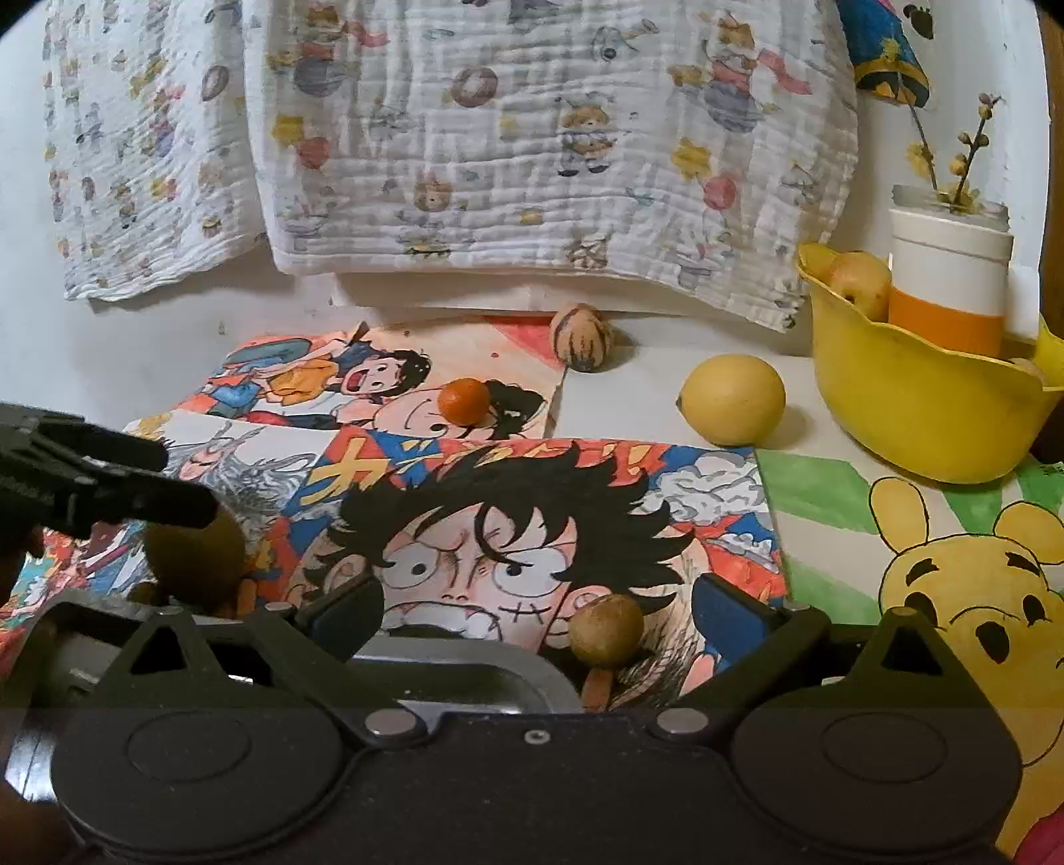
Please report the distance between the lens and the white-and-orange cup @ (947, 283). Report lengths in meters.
0.187 m
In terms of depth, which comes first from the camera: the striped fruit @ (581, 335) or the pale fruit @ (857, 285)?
the pale fruit
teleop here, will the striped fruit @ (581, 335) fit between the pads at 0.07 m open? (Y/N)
Y
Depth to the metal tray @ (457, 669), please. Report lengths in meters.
0.164 m
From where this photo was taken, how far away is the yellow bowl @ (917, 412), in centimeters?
20.7 cm
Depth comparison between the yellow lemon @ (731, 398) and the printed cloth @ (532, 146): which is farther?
the printed cloth
